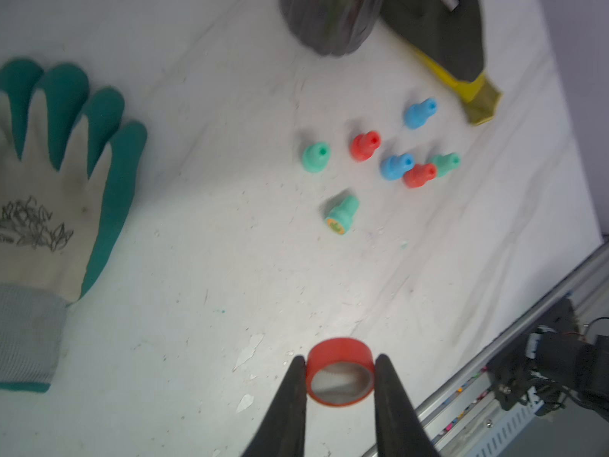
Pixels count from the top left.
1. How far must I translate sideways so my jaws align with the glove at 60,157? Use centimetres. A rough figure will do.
Lining my fingers up with the glove at 60,157 takes a sideways move of 21 cm to the left.
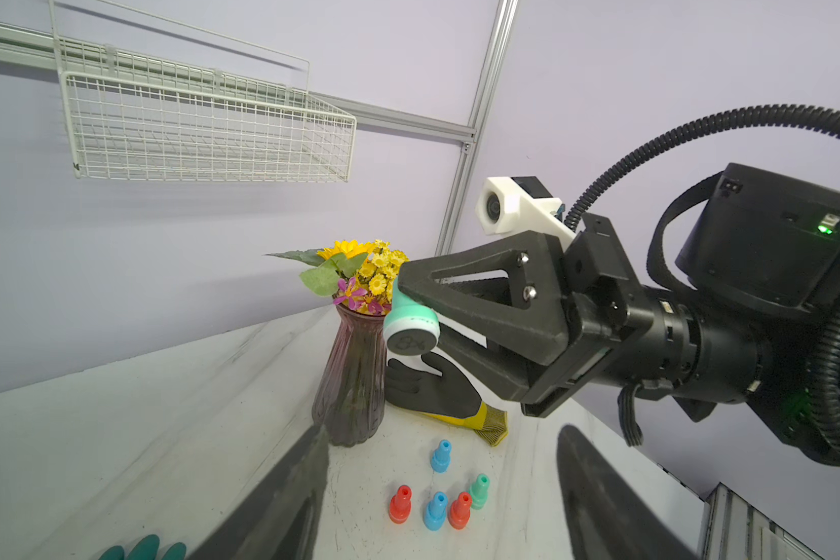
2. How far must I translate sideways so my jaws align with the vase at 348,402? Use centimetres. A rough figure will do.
Lining my fingers up with the vase takes a sideways move of 13 cm to the left.
